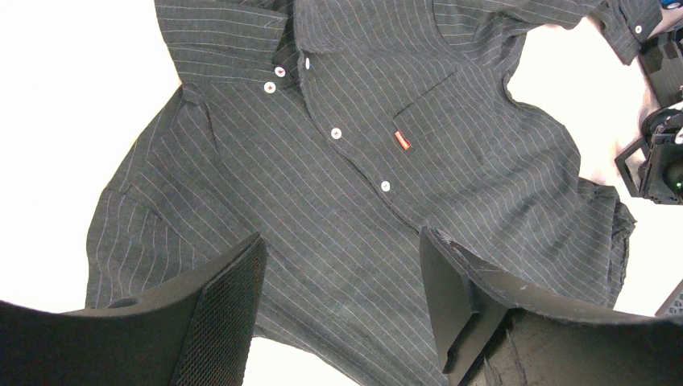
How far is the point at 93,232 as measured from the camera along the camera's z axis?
312 millimetres

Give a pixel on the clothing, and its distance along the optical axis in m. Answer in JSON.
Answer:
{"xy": [467, 161], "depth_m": 0.427}

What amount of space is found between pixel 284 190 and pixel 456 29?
0.292 m

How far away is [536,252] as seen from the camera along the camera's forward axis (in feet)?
1.525

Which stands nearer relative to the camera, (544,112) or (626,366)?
(626,366)

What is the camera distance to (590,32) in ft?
1.693

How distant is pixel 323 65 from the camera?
36.6cm

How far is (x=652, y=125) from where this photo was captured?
53.1cm

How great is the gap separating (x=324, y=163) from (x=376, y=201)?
0.241ft

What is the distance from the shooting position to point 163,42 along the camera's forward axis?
1.102 feet

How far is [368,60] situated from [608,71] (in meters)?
0.405

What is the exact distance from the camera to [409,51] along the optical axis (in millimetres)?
406

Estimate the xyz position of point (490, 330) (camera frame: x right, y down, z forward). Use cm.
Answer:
(3.1, 3.0, 7.6)

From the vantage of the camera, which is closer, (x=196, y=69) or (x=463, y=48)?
(x=196, y=69)

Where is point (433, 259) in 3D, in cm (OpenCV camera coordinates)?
(3.0, 2.3, 12.0)

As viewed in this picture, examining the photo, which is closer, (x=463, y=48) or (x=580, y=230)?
(x=463, y=48)

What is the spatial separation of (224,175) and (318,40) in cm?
16.4

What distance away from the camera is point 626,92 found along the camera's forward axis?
53.6 cm
